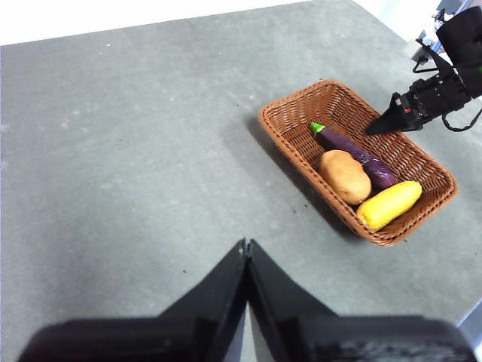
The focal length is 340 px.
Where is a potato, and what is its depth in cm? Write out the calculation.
Location: (346, 177)
Edges: (325, 151), (365, 199)
Size in pixels = sqrt((365 - 325)^2 + (199 - 151)^2) = 62 px
Actual size: about 9.8 cm
Distance from the camera = focal length * actual size / size in pixels = 340 * 9.8 / 62 = 53.7 cm
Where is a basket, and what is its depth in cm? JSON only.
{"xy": [297, 116], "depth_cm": 61.1}
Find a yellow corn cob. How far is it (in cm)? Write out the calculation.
Location: (389, 204)
Edges: (382, 190), (399, 215)
Size in pixels = sqrt((399 - 382)^2 + (215 - 190)^2) = 30 px
Actual size: about 4.3 cm
Distance from the camera = focal length * actual size / size in pixels = 340 * 4.3 / 30 = 48.7 cm
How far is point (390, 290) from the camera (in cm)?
48.5
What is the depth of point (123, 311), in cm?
39.7
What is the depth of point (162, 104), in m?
0.612
